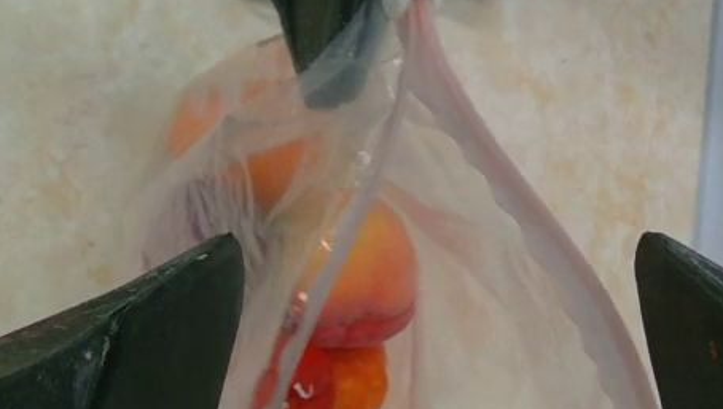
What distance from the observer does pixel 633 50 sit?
0.613 metres

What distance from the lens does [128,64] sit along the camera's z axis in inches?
16.28

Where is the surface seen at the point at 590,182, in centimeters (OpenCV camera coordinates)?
(19.7, -1.9, 57.3)

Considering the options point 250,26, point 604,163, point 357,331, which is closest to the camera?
point 357,331

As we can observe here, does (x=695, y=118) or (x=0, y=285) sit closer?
(x=0, y=285)

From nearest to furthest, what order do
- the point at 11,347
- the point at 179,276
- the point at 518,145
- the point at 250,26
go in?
the point at 11,347 → the point at 179,276 → the point at 250,26 → the point at 518,145

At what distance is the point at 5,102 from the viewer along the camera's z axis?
15.13 inches

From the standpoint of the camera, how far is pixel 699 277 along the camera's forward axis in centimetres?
11.3

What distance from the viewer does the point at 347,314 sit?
0.319 metres

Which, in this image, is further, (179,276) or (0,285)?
(0,285)

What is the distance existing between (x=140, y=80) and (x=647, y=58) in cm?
45.4

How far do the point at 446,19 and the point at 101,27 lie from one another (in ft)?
0.795

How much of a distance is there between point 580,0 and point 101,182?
42.0cm

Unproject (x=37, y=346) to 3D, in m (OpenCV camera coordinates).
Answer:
(-0.041, 0.018, 0.096)

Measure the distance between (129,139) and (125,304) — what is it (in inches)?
12.56

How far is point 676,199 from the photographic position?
0.624m

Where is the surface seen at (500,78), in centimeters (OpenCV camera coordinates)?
(11.2, -10.1, 53.7)

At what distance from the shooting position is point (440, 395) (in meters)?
0.484

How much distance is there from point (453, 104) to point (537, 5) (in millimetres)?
457

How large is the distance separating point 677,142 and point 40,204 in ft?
1.762

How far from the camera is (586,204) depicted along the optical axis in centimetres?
56.8

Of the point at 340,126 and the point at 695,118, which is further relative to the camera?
the point at 695,118

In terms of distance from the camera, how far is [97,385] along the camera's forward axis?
93mm
